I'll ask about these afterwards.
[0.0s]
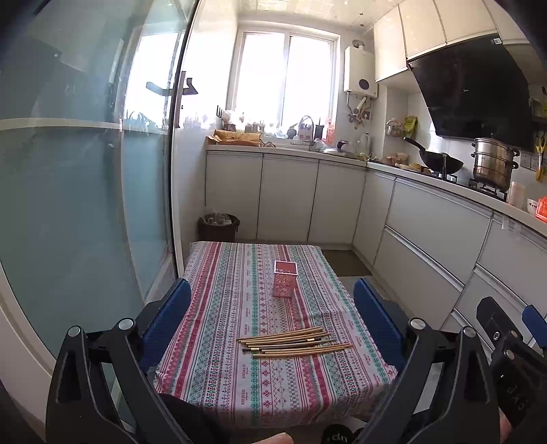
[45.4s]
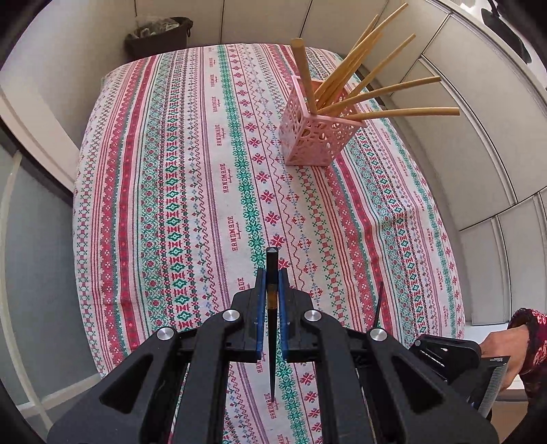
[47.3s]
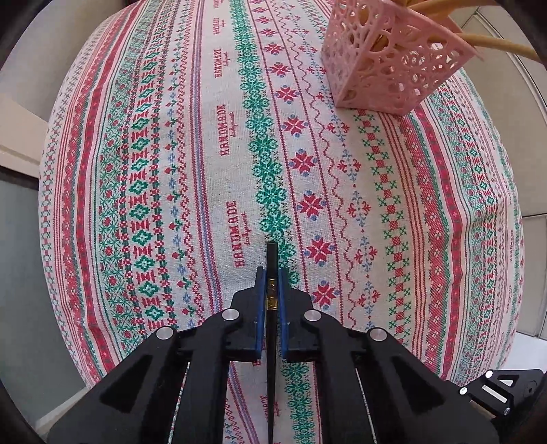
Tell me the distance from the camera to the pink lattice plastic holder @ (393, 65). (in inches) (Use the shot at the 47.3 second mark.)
3.2 in from the camera.
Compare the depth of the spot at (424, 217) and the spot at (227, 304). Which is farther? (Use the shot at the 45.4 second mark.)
Farther: the spot at (424, 217)
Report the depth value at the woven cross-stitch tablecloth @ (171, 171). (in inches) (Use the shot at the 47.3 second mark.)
The woven cross-stitch tablecloth @ (171, 171) sits about 5.0 in away.
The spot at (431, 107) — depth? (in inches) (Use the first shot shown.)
Roughly 41.2 in from the viewpoint.
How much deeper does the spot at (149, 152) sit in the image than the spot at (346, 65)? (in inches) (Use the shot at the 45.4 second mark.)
It's 2.5 in farther away.
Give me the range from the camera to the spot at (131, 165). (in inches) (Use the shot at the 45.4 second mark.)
Close to 9.2 in.
